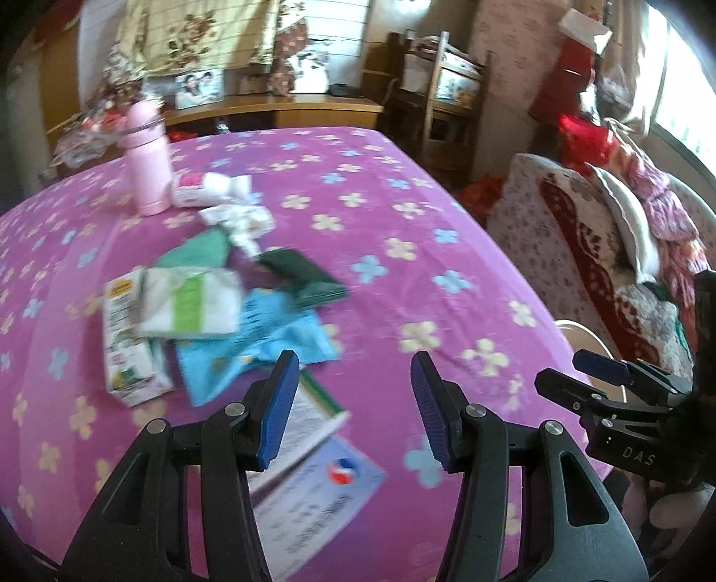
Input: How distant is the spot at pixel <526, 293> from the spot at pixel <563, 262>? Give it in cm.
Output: 56.4
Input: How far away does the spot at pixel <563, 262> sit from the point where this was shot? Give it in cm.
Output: 67.0
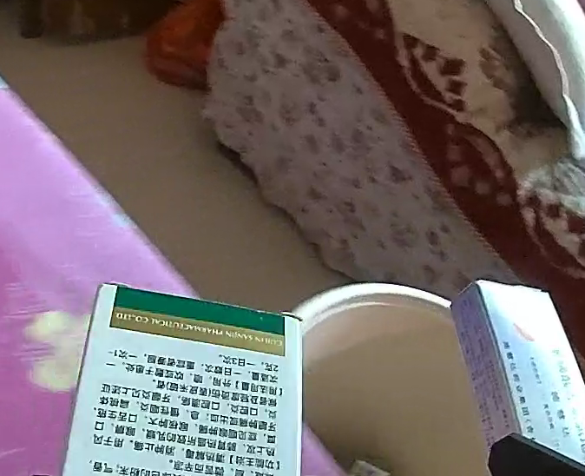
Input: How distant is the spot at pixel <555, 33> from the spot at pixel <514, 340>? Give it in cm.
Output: 57.5
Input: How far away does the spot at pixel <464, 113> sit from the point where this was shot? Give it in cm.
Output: 62.6
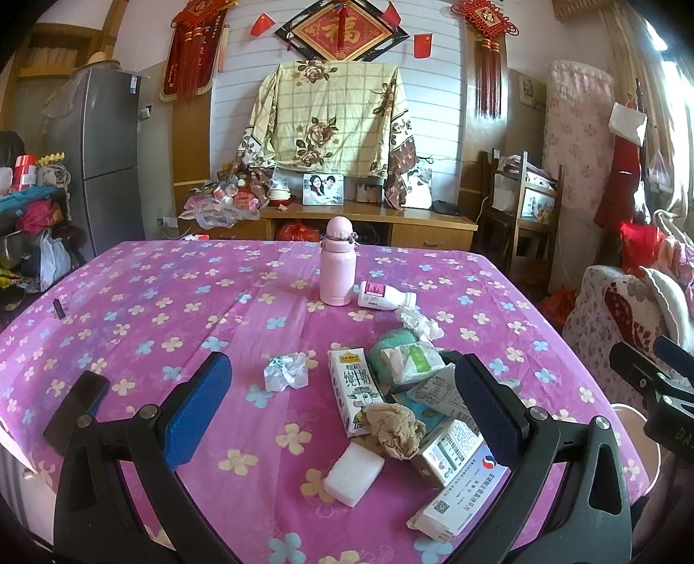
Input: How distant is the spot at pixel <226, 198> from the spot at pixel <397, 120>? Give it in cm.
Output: 108.8
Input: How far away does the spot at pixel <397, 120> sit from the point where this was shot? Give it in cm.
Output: 132.5
